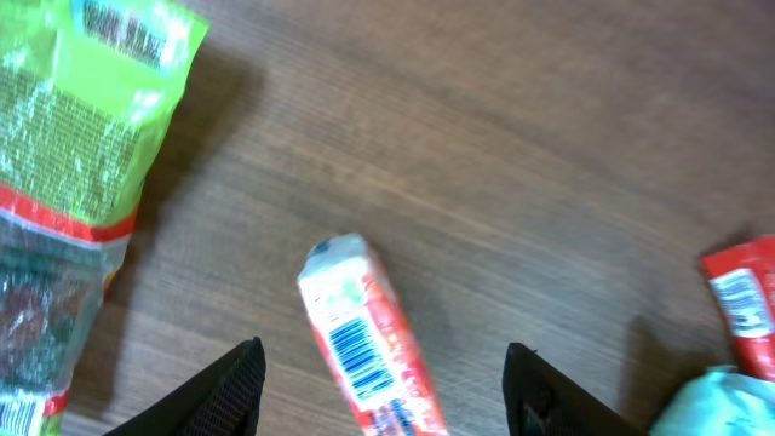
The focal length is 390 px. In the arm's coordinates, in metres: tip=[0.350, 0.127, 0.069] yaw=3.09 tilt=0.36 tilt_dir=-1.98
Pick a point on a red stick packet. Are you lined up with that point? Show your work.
Red stick packet: at (365, 337)
Spot straight below the gripper: (372, 321)
Error right in the picture ≈ -0.003 m
Error up in the picture ≈ -0.004 m
Picture right, in the arm's axes = (cos(yaw), sin(yaw)) = (cos(3.09), sin(3.09)) = (-0.999, 0.052)
Picture up, in the arm's axes = (-sin(yaw), cos(yaw)) = (-0.052, -0.999)
Move = error right · picture right + error up · picture up = -0.003 · (-0.999, 0.052) + (-0.004) · (-0.052, -0.999) = (0.003, 0.004) m
Goal = tip + move = (0.350, 0.127) + (0.003, 0.004) = (0.353, 0.131) m
Length of the move = √(0.003² + 0.004²) = 0.005 m
Lined up (within 0.02 m)? 0.005 < 0.02, so yes
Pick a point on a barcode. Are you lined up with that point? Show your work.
Barcode: at (367, 373)
Spot straight below the gripper: (372, 321)
Error right in the picture ≈ -0.002 m
Error up in the picture ≈ -0.016 m
Picture right, in the arm's axes = (cos(yaw), sin(yaw)) = (cos(3.09), sin(3.09)) = (-0.999, 0.052)
Picture up, in the arm's axes = (-sin(yaw), cos(yaw)) = (-0.052, -0.999)
Move = error right · picture right + error up · picture up = -0.002 · (-0.999, 0.052) + (-0.016) · (-0.052, -0.999) = (0.003, 0.016) m
Goal = tip + move = (0.350, 0.127) + (0.003, 0.016) = (0.353, 0.143) m
Length of the move = √(0.003² + 0.016²) = 0.016 m
Lined up (within 0.02 m)? 0.016 < 0.02, so yes
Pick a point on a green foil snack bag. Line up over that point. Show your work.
Green foil snack bag: at (98, 53)
Spot straight below the gripper: (372, 321)
Error right in the picture ≈ -0.093 m
Error up in the picture ≈ 0.087 m
Picture right, in the arm's axes = (cos(yaw), sin(yaw)) = (cos(3.09), sin(3.09)) = (-0.999, 0.052)
Picture up, in the arm's axes = (-sin(yaw), cos(yaw)) = (-0.052, -0.999)
Move = error right · picture right + error up · picture up = -0.093 · (-0.999, 0.052) + 0.087 · (-0.052, -0.999) = (0.088, -0.092) m
Goal = tip + move = (0.350, 0.127) + (0.088, -0.092) = (0.438, 0.035) m
Length of the move = √(0.088² + (-0.092)²) = 0.127 m
Lined up to begin with (within 0.02 m)? 0.127 ≥ 0.02, so no
